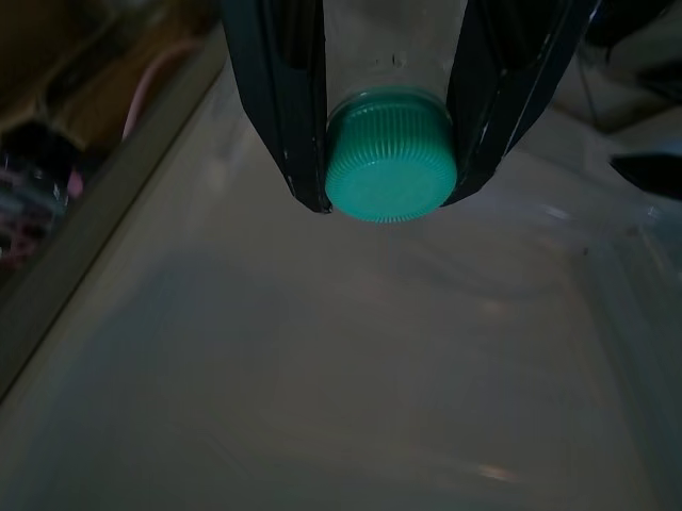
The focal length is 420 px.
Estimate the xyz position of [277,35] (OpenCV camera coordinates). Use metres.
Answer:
(-0.010, -0.035, 0.065)

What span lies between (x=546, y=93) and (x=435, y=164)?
2.2 cm

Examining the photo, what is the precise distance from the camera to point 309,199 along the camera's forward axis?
0.310ft

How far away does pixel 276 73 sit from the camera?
6.9cm

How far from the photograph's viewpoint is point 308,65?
6.8cm

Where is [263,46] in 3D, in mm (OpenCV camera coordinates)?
(-12, -34, 65)

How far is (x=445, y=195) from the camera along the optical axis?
0.091m

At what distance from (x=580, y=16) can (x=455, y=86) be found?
23 mm

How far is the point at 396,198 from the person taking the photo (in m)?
0.092

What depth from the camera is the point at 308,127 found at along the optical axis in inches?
2.99

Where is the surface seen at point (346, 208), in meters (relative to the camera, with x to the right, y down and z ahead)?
(0.001, -0.012, 0.095)

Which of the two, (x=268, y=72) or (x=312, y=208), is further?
(x=312, y=208)

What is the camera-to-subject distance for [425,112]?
0.083 m

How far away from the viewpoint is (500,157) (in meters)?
0.082

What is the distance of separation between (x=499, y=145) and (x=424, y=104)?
0.66 inches

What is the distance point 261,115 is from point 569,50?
51 millimetres

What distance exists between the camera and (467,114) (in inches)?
3.12
